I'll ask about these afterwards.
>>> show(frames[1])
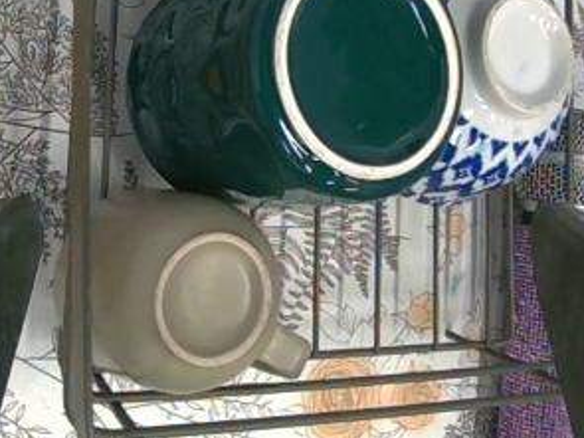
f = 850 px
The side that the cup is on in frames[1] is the left.
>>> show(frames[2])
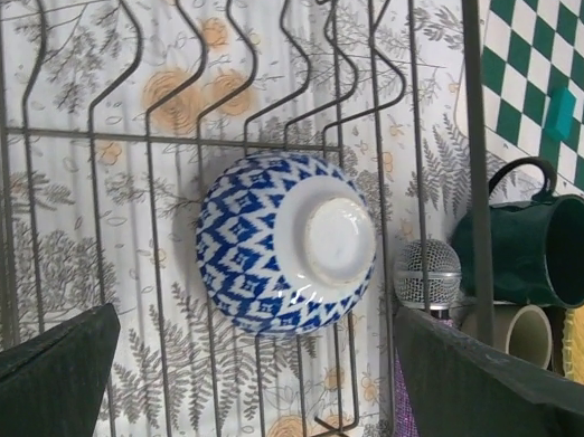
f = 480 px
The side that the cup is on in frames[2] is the right.
